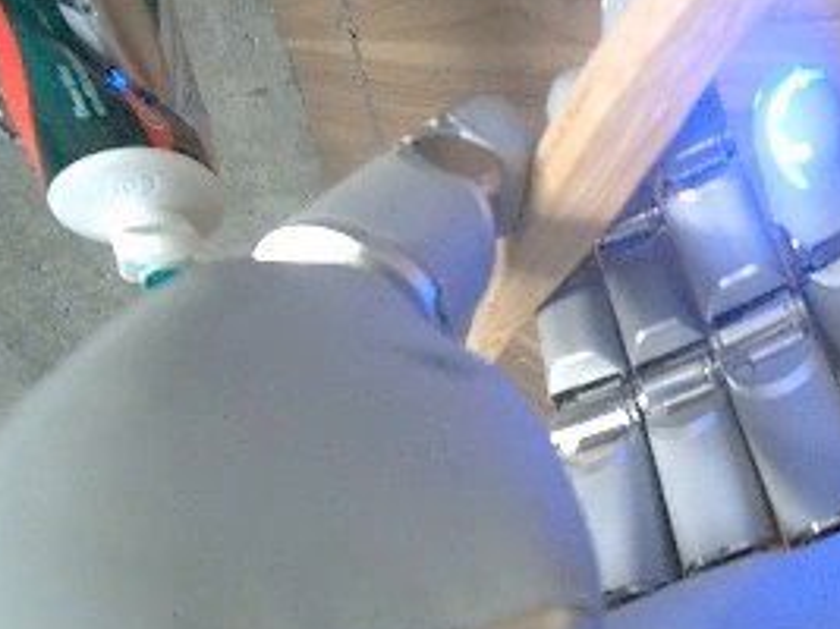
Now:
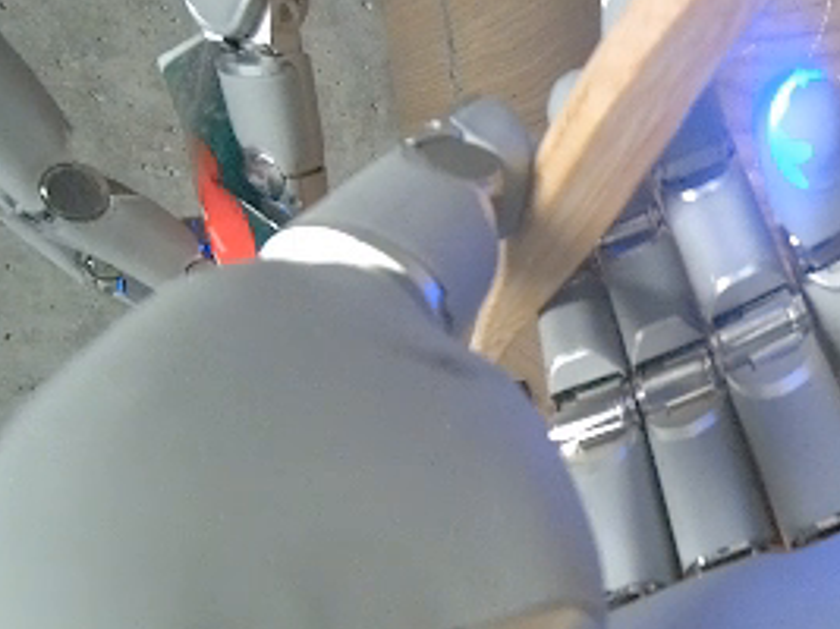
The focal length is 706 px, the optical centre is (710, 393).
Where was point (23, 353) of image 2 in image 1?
out of view
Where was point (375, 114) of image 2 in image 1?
out of view
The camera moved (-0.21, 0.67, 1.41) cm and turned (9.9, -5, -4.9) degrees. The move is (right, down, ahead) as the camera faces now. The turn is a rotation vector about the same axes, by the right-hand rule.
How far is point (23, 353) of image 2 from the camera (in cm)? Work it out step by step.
Match in image 1: out of view, so can't triangulate
Estimated depth ≈ 63.9 cm
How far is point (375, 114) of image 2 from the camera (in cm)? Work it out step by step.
Match in image 1: out of view, so can't triangulate
Estimated depth ≈ 76.2 cm
